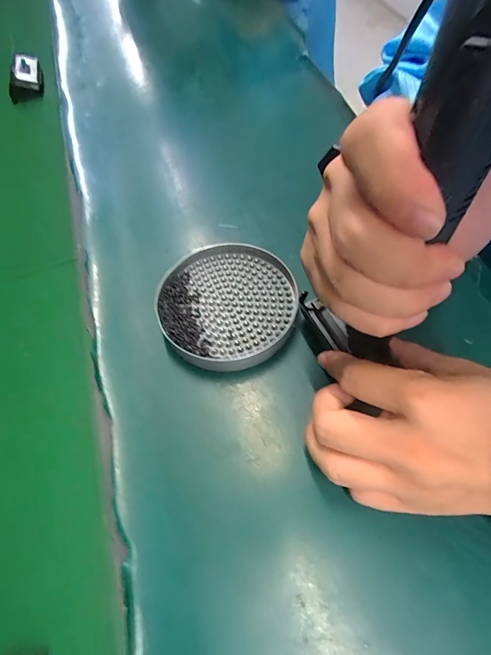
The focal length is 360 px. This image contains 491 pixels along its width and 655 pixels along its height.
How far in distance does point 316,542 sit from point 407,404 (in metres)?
0.11

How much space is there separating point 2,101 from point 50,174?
0.351ft

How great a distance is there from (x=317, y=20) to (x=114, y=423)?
1007 millimetres

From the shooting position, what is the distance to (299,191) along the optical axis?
44.7cm

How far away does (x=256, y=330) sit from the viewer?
11.25 inches

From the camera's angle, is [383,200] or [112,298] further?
[112,298]

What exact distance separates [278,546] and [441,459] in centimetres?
11.3

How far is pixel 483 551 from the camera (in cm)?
20.0

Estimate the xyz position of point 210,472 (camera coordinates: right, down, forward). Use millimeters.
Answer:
(-26, 106, 248)

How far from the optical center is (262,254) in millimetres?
319

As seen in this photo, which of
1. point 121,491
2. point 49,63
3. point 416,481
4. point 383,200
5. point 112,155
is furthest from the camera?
point 49,63

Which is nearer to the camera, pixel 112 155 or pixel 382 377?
pixel 382 377

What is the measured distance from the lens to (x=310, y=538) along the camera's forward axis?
0.706 ft

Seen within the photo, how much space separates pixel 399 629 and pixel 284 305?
0.22 m

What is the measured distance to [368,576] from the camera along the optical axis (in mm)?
200

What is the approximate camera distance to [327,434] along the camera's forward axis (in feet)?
0.66

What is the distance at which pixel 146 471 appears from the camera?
0.798ft

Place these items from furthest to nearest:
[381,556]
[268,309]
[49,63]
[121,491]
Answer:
[49,63]
[268,309]
[121,491]
[381,556]

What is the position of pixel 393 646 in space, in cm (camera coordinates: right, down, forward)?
(8.0, 17.4, 18.3)

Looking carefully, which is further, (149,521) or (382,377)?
(149,521)

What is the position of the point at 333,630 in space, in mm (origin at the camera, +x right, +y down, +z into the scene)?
(49, 171, 189)

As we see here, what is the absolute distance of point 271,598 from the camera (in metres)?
0.20

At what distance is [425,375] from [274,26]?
0.73 m
